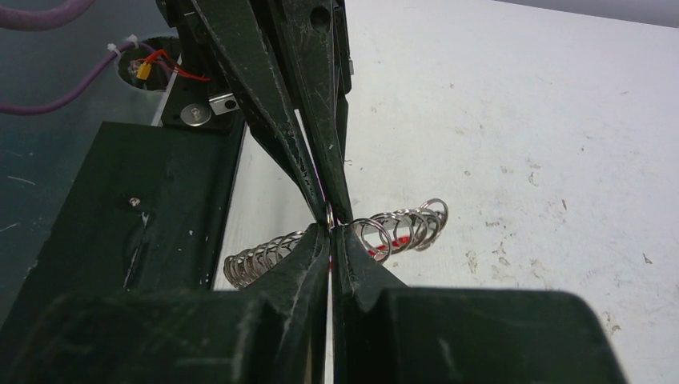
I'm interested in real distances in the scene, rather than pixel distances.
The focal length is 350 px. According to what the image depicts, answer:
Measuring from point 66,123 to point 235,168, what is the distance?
173mm

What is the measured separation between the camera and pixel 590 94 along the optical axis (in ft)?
1.587

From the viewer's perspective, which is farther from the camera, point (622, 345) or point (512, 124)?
point (512, 124)

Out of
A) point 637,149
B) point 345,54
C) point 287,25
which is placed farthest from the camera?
point 637,149

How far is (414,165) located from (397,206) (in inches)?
2.28

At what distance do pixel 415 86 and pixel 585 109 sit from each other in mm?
239

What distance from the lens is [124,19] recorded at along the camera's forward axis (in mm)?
424

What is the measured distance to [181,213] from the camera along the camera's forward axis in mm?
306

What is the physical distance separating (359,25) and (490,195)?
30.2cm

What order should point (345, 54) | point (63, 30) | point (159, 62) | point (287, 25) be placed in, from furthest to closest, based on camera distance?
1. point (63, 30)
2. point (159, 62)
3. point (345, 54)
4. point (287, 25)

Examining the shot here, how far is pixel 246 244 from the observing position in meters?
0.302

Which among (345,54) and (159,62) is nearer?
(345,54)

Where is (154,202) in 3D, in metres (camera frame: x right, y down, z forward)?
(-0.162, 0.010, 0.307)

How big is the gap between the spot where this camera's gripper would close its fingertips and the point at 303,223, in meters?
0.173

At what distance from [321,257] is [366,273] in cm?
2.2

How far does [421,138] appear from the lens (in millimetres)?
395

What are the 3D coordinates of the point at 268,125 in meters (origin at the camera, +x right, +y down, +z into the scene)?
(-0.028, -0.027, 0.144)

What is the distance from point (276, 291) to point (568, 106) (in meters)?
0.522

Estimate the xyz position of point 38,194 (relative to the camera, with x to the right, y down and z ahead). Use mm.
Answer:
(-258, 2, 296)

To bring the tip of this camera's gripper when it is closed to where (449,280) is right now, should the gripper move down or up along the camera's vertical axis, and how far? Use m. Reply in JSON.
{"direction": "down", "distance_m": 0.061}

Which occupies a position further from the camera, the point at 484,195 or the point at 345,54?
the point at 484,195

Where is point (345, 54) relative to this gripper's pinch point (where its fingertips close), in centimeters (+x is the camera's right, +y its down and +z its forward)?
(0.7, -8.7, 2.7)

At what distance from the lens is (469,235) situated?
33.8 centimetres

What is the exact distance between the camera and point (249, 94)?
131 mm

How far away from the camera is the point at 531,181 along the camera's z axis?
38.5cm

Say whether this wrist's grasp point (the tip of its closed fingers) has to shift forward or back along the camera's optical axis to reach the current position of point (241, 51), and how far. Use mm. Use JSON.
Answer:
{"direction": "back", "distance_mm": 22}

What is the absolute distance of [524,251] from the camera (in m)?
0.336
